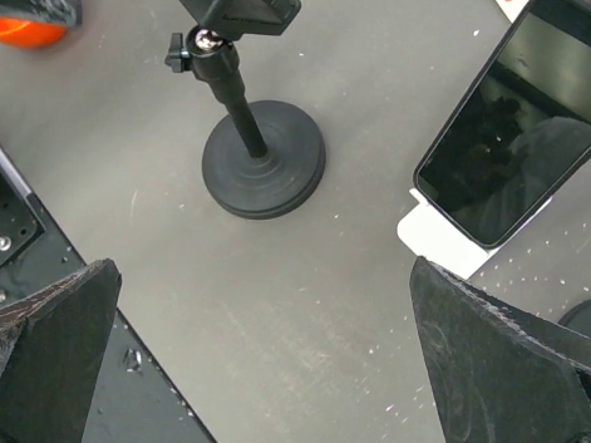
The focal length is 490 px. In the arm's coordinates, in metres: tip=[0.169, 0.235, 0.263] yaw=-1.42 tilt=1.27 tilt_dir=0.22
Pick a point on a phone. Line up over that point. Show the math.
Phone: at (569, 73)
Going straight down, the gripper lands at: (343, 353)
Offset right in the image: about 0.136 m
Offset up in the image: about 0.119 m
Image right, in the arm's axes = (cos(yaw), sin(yaw)) = (cos(-1.42), sin(-1.42)) = (0.150, -0.989)
Image up, in the arm's axes = (-sin(yaw), cos(yaw)) = (0.989, 0.150)
Move = offset right * image right + offset up * image up = 0.136 * (0.150, -0.989) + 0.119 * (0.989, 0.150) = (0.138, -0.117) m
Target = tip + move = (0.169, 0.235) + (0.138, -0.117) = (0.307, 0.118) m
Length of the move = sqrt(0.138^2 + (-0.117)^2) = 0.181 m
Lined up before the move (within 0.02 m)? 0.181 >= 0.02, so no
